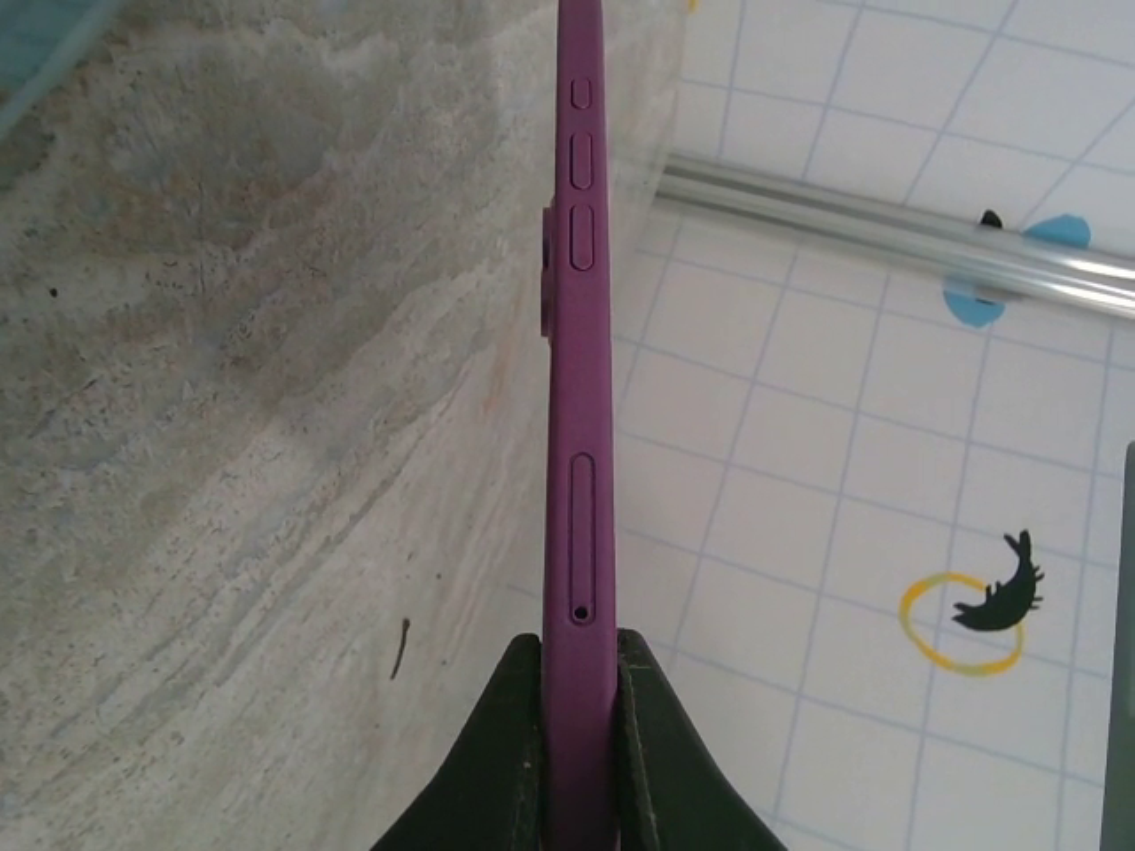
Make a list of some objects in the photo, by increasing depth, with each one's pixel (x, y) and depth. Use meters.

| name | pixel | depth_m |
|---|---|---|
| metal rail | [1006, 263] | 0.538 |
| light blue object | [962, 296] | 0.556 |

